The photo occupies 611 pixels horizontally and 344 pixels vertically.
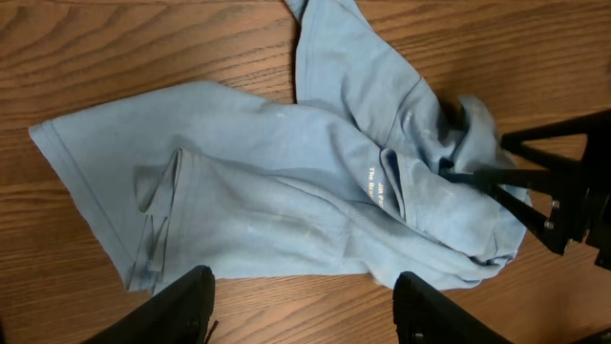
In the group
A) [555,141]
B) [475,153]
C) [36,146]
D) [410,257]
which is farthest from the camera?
[555,141]

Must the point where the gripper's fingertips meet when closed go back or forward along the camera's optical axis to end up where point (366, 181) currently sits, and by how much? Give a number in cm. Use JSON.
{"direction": "forward", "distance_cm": 18.5}

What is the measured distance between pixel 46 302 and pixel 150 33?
0.236 m

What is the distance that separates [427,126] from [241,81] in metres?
0.177

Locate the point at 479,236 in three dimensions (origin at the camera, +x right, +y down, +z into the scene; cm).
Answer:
(16.6, 6.1, 29.6)

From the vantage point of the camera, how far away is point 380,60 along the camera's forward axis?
11.45 inches

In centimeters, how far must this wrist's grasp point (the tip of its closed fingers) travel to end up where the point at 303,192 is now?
20.0

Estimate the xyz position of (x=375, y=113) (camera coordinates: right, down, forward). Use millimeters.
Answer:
(66, -58, 299)

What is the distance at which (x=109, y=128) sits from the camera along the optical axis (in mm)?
241

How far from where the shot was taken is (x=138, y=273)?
0.268 m

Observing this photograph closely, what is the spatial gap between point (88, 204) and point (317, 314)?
245 millimetres

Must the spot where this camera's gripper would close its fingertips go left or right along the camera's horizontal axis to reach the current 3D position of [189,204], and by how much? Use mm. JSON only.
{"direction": "left", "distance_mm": 100}

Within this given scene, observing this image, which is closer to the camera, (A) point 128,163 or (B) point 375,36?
(A) point 128,163

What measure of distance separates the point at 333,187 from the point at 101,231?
0.206m

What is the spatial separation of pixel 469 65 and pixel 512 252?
0.215m

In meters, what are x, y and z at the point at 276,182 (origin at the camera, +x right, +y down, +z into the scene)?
(-0.028, 0.009, 0.288)

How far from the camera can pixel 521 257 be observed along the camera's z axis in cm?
41.3

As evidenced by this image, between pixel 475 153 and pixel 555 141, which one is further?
pixel 555 141

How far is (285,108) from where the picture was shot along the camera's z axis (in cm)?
27.5

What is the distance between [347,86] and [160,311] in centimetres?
25.8

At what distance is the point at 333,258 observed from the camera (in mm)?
303

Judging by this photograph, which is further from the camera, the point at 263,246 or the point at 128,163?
the point at 263,246

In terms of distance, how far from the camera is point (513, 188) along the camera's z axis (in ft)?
0.866

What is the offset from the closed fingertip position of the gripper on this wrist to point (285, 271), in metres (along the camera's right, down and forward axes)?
(-0.019, 0.061, 0.203)

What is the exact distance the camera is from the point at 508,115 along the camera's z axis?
0.353 metres

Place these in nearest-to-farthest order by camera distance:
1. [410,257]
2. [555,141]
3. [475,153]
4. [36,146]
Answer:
[36,146] < [475,153] < [410,257] < [555,141]

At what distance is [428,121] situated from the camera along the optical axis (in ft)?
0.975
